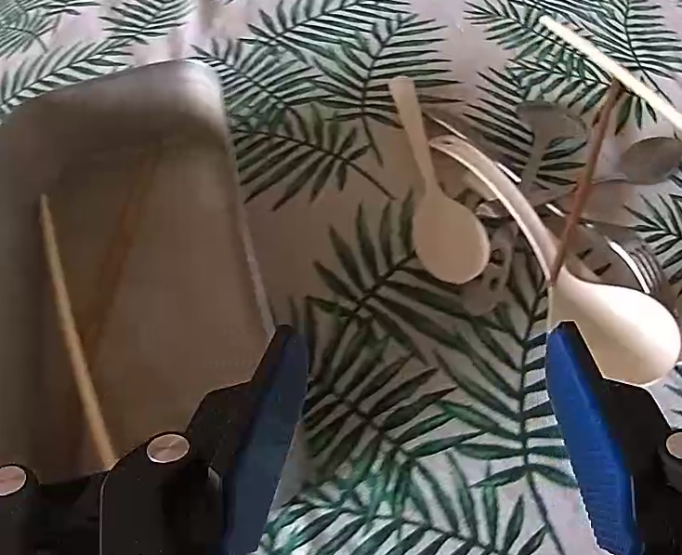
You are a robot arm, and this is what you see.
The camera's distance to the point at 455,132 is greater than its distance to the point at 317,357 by 6.3 centimeters.
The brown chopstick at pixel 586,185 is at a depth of 26.7 centimeters.
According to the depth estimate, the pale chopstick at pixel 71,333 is 23.9 centimeters from the camera.
